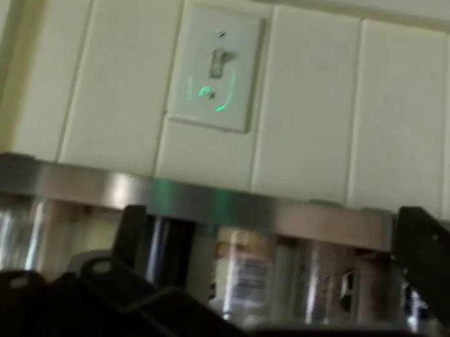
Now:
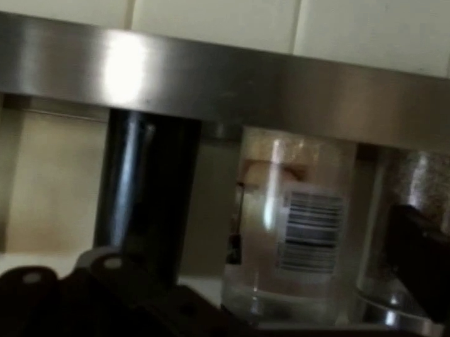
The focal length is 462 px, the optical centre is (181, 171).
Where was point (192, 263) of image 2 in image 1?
hidden
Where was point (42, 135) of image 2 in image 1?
[101, 230]
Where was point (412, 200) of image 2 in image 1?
[311, 267]
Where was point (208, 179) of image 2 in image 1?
[200, 259]
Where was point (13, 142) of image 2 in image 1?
[84, 234]
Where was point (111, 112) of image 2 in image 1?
[147, 218]
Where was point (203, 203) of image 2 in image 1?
[197, 274]
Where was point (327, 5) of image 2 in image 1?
[270, 158]
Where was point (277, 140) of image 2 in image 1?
[234, 231]
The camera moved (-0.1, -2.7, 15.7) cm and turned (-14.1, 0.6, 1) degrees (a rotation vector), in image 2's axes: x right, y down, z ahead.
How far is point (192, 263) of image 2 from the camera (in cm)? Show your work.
In image 1: hidden, so can't triangulate
Estimated depth ≈ 23.9 cm
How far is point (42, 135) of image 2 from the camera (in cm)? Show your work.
In image 1: (101, 230)
Lens distortion: small
With the camera's turn undone = (101, 230) rotated by (14.1, -0.6, -1) degrees = (96, 117)
Disparity in x = 96 - 42 = 54 px
Pixels from centre = 96 - 181 = -85 px
Depth = (focal length · move right - pixels from centre · move ahead) / disparity = (462 · (-0.1) - (-85) · 15.7) / 54 = (-46.2 - (-1334.5)) / 54 = 1288.3 / 54 = 23.9 cm
